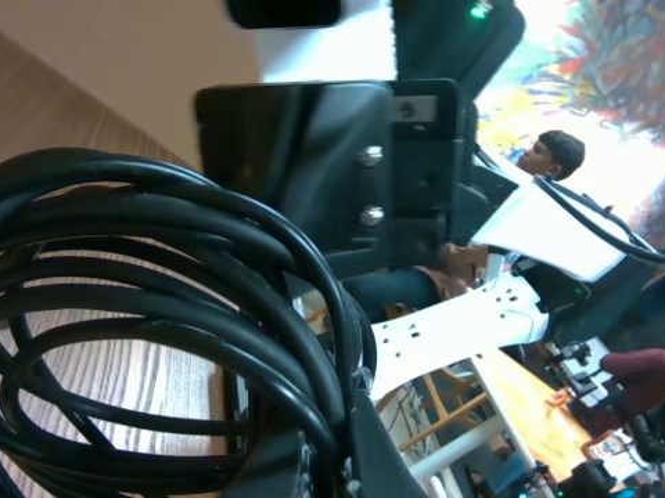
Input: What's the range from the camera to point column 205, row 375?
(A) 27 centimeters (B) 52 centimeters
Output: B
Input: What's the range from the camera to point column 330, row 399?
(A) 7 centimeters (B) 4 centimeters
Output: A
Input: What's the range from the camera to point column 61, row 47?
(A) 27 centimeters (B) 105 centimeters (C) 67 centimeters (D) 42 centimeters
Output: C
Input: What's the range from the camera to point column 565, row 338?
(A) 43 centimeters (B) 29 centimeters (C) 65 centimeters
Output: A
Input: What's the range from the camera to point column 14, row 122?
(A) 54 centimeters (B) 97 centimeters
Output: A
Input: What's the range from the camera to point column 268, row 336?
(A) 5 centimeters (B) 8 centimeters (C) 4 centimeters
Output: B
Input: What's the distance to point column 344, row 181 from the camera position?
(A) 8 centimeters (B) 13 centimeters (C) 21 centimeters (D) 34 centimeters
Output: B
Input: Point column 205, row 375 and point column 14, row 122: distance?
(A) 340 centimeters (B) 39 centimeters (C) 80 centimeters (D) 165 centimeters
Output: B
